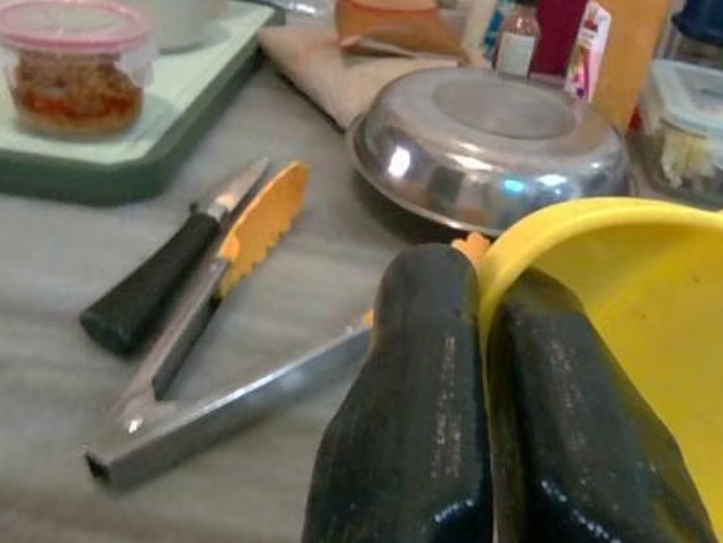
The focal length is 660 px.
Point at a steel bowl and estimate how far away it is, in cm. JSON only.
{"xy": [470, 147], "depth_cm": 34.2}
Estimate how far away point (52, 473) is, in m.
0.206
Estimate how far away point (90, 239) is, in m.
0.308
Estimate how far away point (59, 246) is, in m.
0.301
